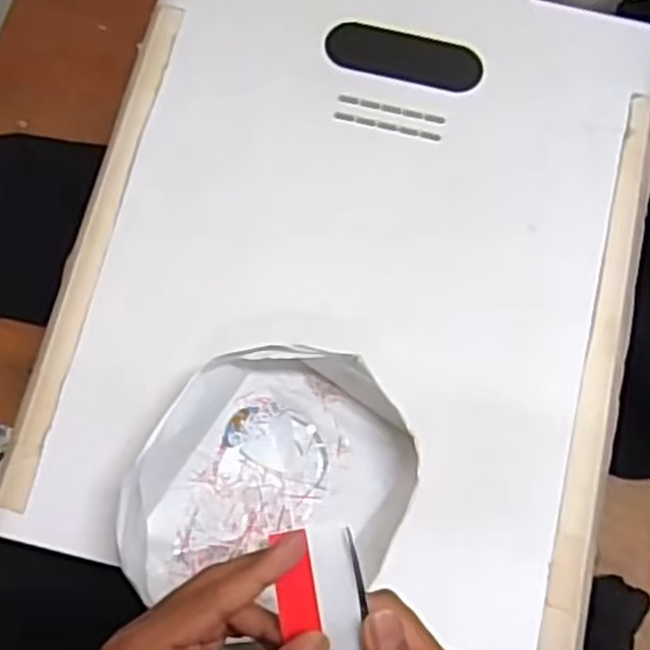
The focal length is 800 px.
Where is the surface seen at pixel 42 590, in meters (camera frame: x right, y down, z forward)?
(-0.232, 0.218, 0.637)

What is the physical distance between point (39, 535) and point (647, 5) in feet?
2.508

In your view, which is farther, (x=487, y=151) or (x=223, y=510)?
(x=487, y=151)

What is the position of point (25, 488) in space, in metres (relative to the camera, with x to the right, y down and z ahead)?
(-0.200, 0.110, 0.522)

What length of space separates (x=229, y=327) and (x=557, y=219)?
25.2cm

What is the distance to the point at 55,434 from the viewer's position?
0.536 m

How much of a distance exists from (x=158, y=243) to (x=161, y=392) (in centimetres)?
11.0

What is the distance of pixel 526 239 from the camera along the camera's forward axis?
595 mm

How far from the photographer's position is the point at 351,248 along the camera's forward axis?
597 mm

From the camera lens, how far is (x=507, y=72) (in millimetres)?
642

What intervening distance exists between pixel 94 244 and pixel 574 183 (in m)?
0.356

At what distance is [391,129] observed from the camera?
2.049 ft

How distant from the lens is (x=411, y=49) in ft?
2.115

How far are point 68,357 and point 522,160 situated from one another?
363 mm

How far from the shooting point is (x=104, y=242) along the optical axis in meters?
0.580

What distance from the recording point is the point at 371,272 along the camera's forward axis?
0.591 meters

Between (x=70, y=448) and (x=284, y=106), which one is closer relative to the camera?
(x=70, y=448)

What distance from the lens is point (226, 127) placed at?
0.617 metres

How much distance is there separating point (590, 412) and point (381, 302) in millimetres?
162

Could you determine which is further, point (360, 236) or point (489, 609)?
point (360, 236)

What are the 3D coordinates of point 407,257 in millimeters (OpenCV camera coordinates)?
(59, -48, 593)
